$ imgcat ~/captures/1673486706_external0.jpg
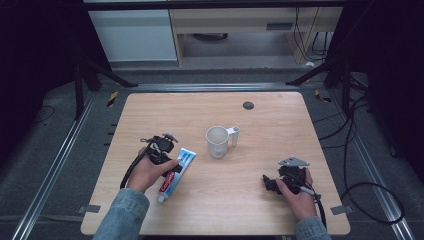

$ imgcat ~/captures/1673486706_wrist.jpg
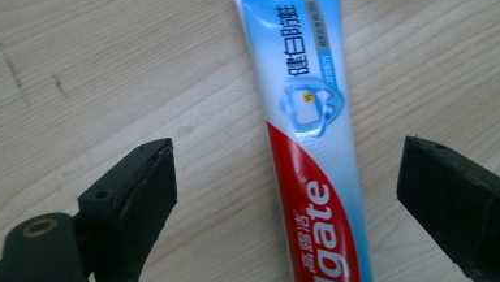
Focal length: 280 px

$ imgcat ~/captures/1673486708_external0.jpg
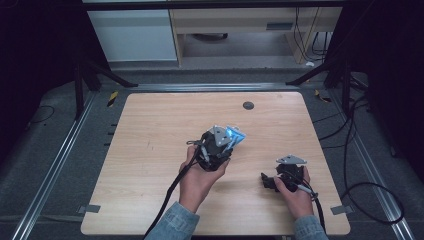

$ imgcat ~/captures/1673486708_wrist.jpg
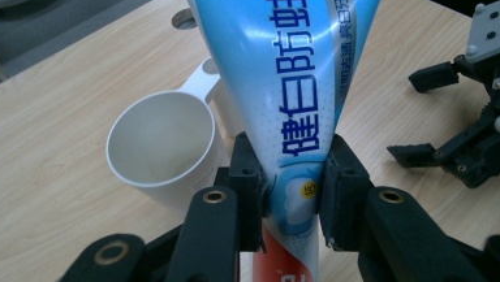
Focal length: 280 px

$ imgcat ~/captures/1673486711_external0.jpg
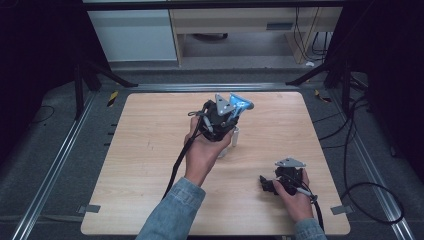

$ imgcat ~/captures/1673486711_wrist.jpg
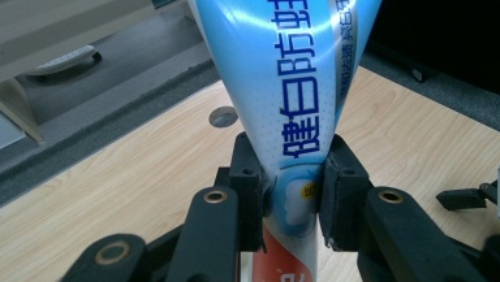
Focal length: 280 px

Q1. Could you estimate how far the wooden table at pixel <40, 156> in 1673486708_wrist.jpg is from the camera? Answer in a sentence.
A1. The wooden table at pixel <40, 156> in 1673486708_wrist.jpg has a depth from the camera of 31.9 cm.

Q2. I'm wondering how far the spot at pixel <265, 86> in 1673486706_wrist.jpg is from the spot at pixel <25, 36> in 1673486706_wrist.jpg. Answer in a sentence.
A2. Between the spot at pixel <25, 36> in 1673486706_wrist.jpg and the spot at pixel <265, 86> in 1673486706_wrist.jpg, the distance is 14.7 cm.

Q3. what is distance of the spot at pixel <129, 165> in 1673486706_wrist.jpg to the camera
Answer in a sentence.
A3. In camera coordinates, the spot at pixel <129, 165> in 1673486706_wrist.jpg has a depth of 7.9 cm.

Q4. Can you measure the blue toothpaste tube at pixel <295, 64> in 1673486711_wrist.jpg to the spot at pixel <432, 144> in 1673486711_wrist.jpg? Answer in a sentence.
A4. The straight-line distance between the blue toothpaste tube at pixel <295, 64> in 1673486711_wrist.jpg and the spot at pixel <432, 144> in 1673486711_wrist.jpg is 38.4 cm.

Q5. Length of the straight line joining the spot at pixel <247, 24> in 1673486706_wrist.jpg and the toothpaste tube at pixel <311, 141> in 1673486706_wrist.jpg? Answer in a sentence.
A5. A straight line from the spot at pixel <247, 24> in 1673486706_wrist.jpg to the toothpaste tube at pixel <311, 141> in 1673486706_wrist.jpg would be 7.0 cm long.

